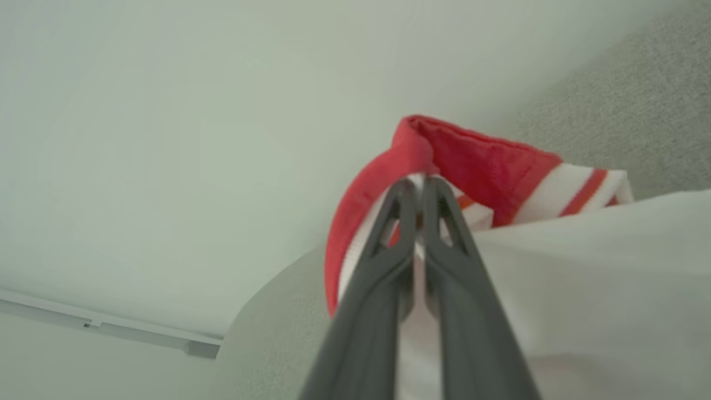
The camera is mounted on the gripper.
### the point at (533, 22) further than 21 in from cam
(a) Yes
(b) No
b

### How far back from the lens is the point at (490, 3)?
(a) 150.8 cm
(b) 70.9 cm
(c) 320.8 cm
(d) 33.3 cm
d

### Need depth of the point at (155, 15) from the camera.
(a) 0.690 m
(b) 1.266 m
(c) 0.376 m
c

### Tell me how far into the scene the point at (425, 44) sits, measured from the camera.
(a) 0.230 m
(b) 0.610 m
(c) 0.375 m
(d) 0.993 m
c

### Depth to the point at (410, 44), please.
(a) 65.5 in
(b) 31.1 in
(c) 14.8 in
c

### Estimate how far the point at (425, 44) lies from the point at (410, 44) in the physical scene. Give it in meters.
0.013 m

